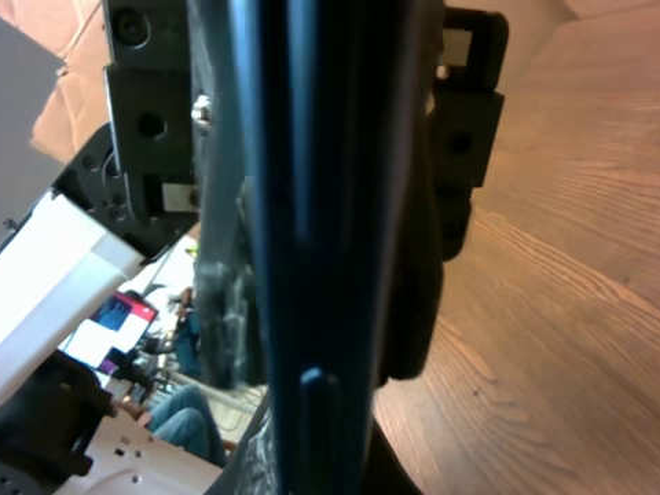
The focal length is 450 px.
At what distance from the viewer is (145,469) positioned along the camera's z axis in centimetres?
34.3

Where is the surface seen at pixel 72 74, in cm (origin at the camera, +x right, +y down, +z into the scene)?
(-46.1, -30.9, 78.8)

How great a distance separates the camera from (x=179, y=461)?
36.6 centimetres

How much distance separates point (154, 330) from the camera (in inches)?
123.25

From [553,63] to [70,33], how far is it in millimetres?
844

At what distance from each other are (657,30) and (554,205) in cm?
28.0

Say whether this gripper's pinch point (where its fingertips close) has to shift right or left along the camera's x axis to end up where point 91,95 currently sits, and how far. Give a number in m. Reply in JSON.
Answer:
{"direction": "left", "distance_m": 0.434}

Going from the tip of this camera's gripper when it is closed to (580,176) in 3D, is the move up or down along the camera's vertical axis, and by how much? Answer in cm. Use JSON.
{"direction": "up", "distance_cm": 12.5}

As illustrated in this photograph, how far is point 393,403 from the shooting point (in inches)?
25.20

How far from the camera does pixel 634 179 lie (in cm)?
49.6

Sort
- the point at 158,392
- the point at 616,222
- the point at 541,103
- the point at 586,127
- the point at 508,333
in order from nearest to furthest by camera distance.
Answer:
the point at 616,222 → the point at 508,333 → the point at 586,127 → the point at 541,103 → the point at 158,392

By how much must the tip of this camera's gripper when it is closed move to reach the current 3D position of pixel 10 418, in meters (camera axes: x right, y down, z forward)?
(-0.211, 0.079, 0.197)

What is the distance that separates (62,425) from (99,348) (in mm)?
2510

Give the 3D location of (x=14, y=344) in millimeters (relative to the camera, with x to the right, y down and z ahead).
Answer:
(-179, 55, 250)

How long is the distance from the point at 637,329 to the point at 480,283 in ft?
0.757

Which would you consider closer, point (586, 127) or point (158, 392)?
point (586, 127)

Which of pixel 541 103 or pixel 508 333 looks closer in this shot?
pixel 508 333

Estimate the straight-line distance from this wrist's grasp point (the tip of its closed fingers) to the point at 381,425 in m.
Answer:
0.590

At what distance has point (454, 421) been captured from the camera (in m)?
0.528

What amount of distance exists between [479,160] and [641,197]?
472 mm

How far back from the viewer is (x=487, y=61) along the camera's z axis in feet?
0.349

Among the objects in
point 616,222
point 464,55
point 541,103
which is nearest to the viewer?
point 464,55

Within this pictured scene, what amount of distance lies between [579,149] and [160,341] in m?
2.647

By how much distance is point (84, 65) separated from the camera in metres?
0.786

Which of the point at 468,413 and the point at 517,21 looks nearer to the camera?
the point at 468,413

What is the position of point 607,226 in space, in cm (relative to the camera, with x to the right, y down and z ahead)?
(30.9, -2.4, 49.3)

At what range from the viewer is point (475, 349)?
1.847ft
